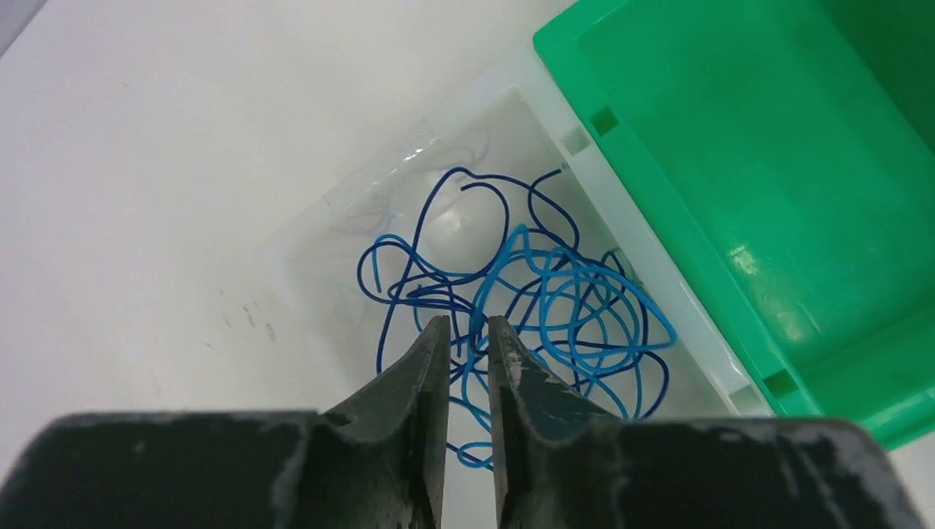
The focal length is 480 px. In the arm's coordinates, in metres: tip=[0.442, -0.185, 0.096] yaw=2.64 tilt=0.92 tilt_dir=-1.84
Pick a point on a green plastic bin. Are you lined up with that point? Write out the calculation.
Green plastic bin: pixel (751, 101)
Going straight down, the gripper lands at: (513, 307)
Offset right in the picture ≈ 0.100 m
Offset up in the picture ≈ 0.087 m
Picture right, in the arm's axes = (cos(yaw), sin(yaw)) = (cos(2.64), sin(2.64)) = (-0.877, 0.481)
Picture up, in the arm's axes = (-sin(yaw), cos(yaw)) = (-0.481, -0.877)
Move = offset right × picture right + offset up × picture up = 0.100 × (-0.877, 0.481) + 0.087 × (-0.481, -0.877) = (-0.130, -0.028) m
Goal = tip + move = (0.442, -0.185) + (-0.130, -0.028) = (0.312, -0.213) m
Length of the move = √((-0.130)² + (-0.028)²) = 0.133 m
Lined up (within 0.02 m)? 0.133 ≥ 0.02, so no
